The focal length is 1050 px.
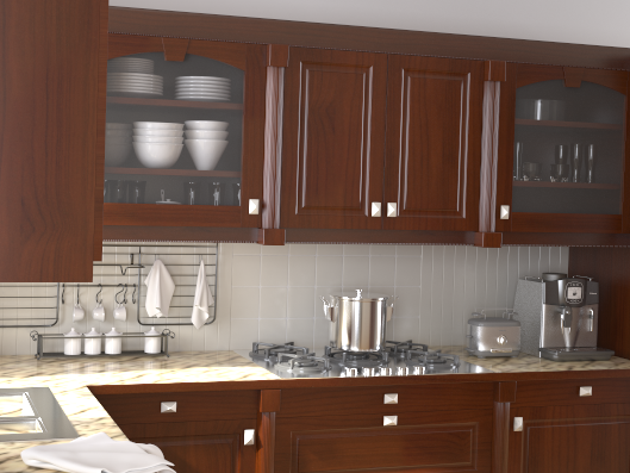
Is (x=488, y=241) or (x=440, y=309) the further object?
(x=440, y=309)

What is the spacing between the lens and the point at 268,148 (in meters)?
3.61

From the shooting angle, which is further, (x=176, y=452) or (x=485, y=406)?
(x=485, y=406)

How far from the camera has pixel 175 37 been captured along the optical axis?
3502mm

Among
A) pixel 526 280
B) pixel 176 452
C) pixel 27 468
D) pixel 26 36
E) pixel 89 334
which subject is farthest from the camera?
pixel 526 280

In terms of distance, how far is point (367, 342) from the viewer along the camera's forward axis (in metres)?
3.88

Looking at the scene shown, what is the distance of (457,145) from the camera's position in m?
3.89

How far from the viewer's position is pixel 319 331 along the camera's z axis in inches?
167

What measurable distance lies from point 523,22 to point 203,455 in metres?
2.29

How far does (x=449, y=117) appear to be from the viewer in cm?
387

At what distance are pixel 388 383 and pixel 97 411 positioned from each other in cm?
114

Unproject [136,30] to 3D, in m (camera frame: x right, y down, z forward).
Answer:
(-0.59, -0.68, 3.46)

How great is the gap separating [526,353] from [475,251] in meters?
0.47

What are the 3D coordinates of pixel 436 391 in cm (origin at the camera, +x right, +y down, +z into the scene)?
(43, 55, 378)

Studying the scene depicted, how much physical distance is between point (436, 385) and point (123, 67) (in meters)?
1.56

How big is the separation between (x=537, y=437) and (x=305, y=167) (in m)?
1.32

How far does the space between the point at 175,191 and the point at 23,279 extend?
150cm

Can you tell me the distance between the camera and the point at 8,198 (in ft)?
6.64

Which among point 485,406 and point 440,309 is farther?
point 440,309

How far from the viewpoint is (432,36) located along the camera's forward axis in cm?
385

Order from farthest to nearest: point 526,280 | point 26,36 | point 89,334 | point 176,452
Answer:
point 526,280
point 89,334
point 176,452
point 26,36

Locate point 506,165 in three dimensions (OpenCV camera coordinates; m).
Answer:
(0.71, -0.27, 3.97)

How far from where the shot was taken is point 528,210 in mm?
4018
